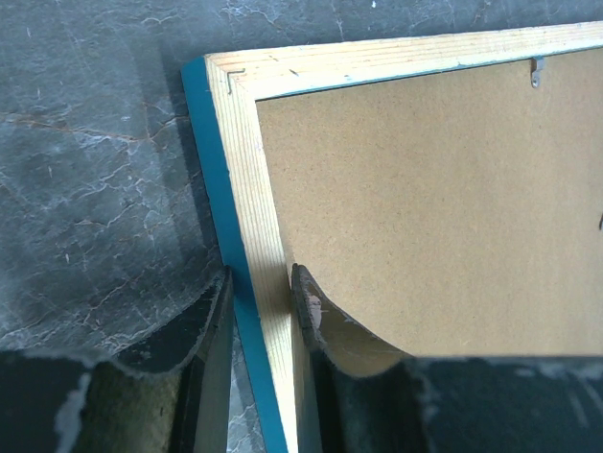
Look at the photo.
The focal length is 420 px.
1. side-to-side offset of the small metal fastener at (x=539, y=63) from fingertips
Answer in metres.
0.16 metres to the right.
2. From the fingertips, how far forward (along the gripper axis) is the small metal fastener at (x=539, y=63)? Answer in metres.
0.14 metres.
